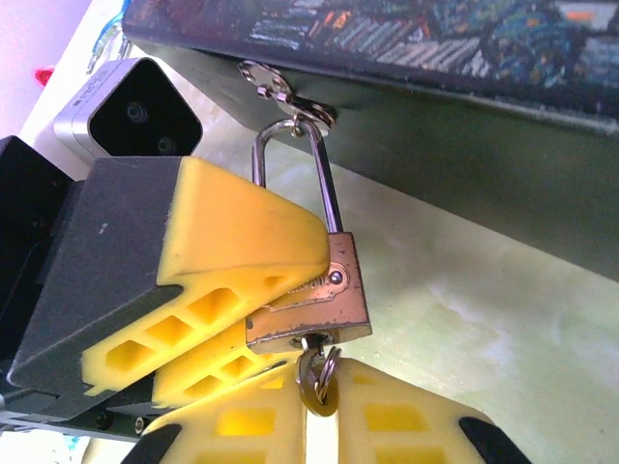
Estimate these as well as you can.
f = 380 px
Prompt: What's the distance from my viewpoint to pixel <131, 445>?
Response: Roughly 20.2 centimetres.

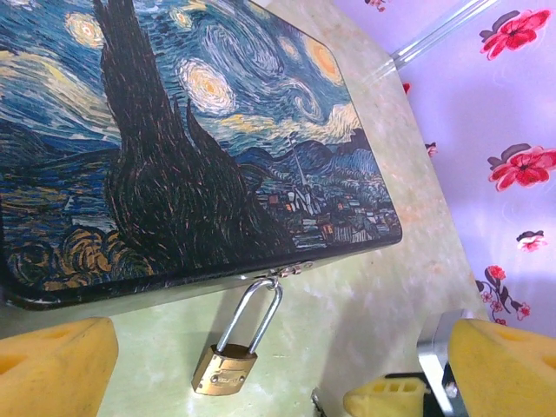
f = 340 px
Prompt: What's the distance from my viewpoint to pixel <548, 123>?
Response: Roughly 62.2 centimetres.

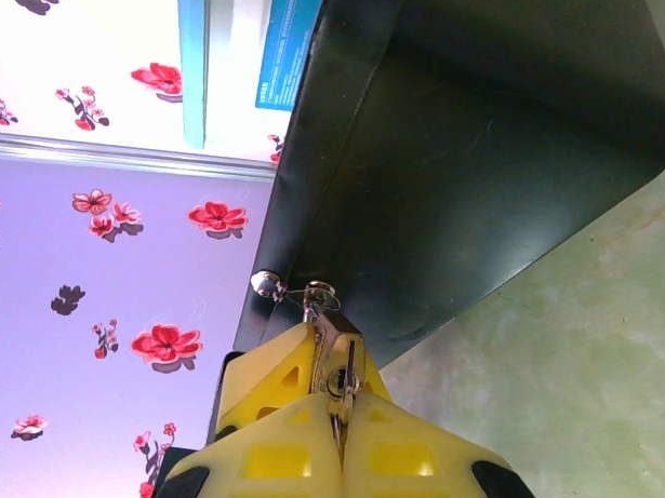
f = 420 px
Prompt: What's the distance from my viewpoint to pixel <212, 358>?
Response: Roughly 76.4 centimetres.

